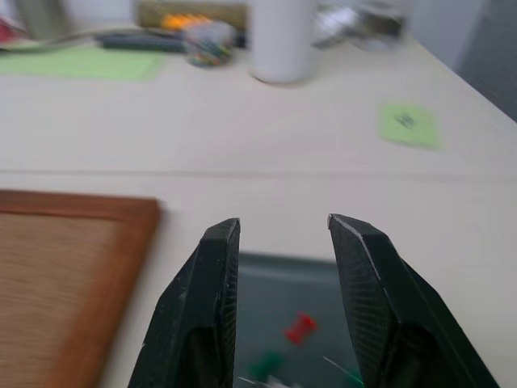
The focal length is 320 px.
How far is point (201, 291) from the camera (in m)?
0.06
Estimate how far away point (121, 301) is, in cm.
15.0
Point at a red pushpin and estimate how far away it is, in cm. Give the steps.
Pixel: (301, 327)
Edges: (288, 340), (311, 317)
Size in pixels = √((311 − 288)² + (340 − 317)²) = 33 px
Real size ≈ 1.5 cm
Distance = focal length × real size ÷ size in pixels = 320 × 1.5 ÷ 33 = 14.5 cm
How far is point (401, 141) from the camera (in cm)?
29.1
